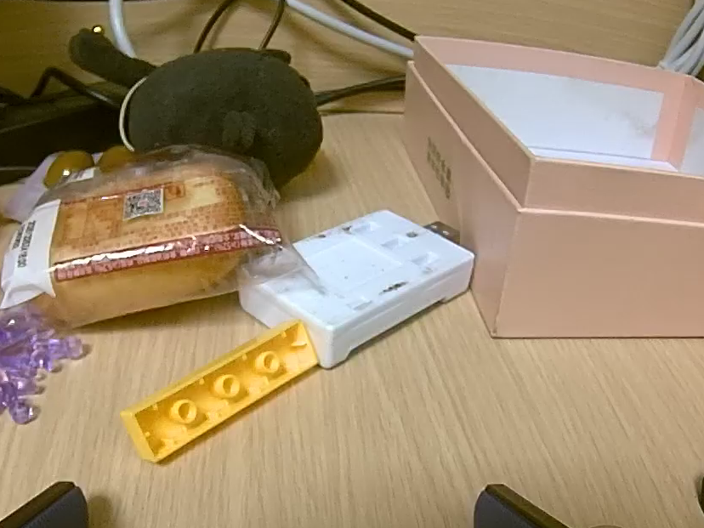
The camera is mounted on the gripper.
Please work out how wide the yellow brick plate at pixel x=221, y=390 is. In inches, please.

It's about 0.7 inches across.

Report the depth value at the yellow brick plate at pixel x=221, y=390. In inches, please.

Maybe 7.4 inches.

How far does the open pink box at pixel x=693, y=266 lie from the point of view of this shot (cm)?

Depth: 19.7 centimetres.

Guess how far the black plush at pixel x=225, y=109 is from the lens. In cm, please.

25.9 centimetres or so.

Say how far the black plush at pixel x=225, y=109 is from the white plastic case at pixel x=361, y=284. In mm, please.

About 105 millimetres apart.

